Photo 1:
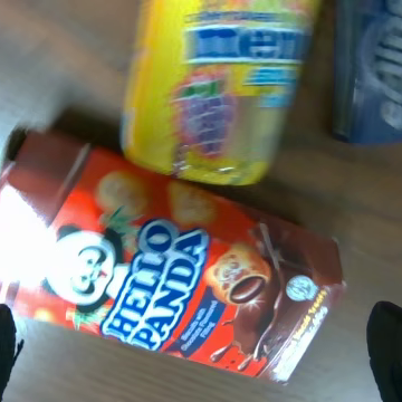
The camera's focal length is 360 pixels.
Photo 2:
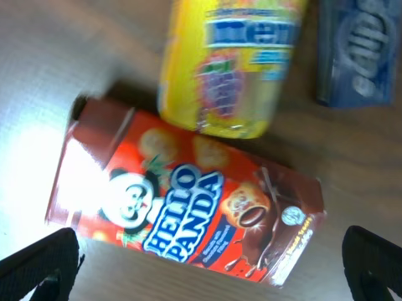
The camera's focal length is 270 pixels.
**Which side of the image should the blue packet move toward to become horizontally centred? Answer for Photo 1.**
Left

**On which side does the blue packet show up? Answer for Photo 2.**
Right

